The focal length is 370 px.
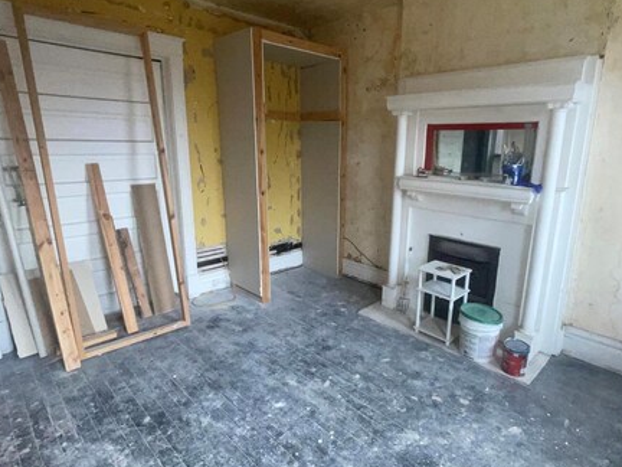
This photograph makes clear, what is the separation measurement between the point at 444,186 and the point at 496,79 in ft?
2.66

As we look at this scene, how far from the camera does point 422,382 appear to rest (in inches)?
88.5

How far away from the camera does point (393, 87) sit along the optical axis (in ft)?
10.7

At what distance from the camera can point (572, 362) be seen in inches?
94.4

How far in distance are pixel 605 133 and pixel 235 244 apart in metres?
3.01

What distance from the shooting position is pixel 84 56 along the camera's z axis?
2807 mm

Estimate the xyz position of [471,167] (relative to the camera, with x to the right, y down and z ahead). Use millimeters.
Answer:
(1213, -491, 2679)

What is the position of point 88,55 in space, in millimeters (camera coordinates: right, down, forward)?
(-1616, -1304, 2819)

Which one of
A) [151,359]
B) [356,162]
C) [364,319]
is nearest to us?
[151,359]

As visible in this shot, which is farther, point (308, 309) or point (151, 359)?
point (308, 309)

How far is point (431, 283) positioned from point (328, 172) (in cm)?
168

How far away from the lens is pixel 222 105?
3368mm

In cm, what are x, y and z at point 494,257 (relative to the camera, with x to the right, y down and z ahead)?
(137, 18, 264)

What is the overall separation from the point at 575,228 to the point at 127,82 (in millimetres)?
3454

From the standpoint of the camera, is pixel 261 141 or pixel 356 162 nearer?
pixel 261 141

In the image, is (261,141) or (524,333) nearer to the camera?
(524,333)

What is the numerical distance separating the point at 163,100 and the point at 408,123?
2.04m

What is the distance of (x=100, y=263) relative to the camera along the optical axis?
310cm

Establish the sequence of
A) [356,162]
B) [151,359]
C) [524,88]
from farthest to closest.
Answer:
1. [356,162]
2. [151,359]
3. [524,88]

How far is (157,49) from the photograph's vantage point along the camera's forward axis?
300 centimetres

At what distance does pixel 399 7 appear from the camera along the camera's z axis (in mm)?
3086

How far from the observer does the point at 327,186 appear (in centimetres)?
389

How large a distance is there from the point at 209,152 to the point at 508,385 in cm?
303
